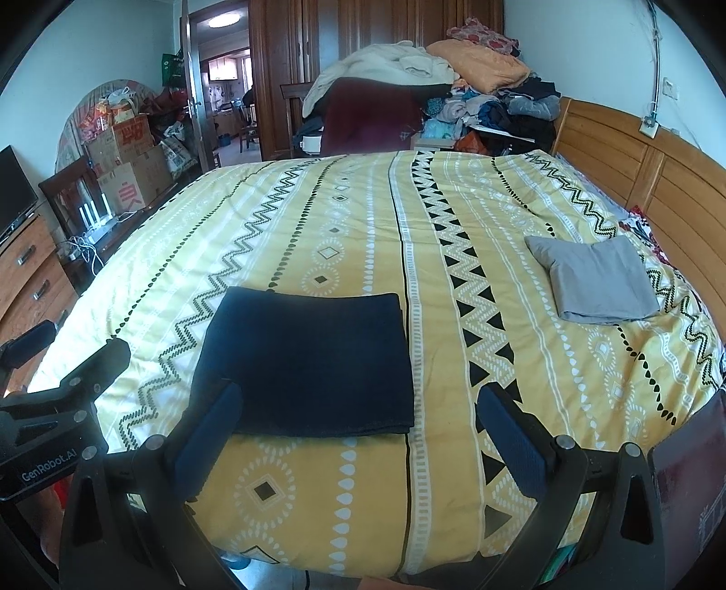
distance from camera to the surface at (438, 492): 26.4 cm
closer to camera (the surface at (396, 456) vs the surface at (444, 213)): the surface at (396, 456)
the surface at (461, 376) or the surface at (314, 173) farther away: the surface at (314, 173)
